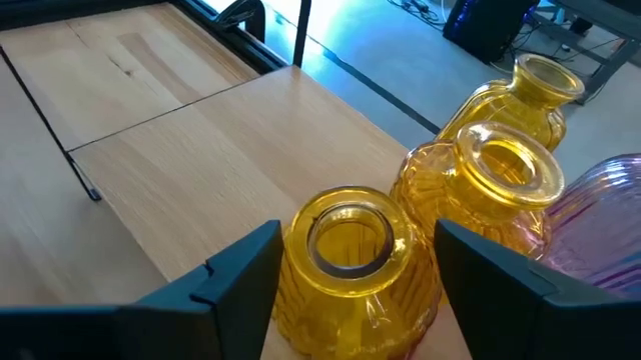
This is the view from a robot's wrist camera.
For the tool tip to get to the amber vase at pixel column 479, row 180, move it 1.9 inches to the right, 0.5 inches up and 0.8 inches forward.
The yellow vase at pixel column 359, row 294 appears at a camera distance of 3.7 inches.
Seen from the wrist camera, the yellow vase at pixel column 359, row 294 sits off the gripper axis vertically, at 0.3 inches down.
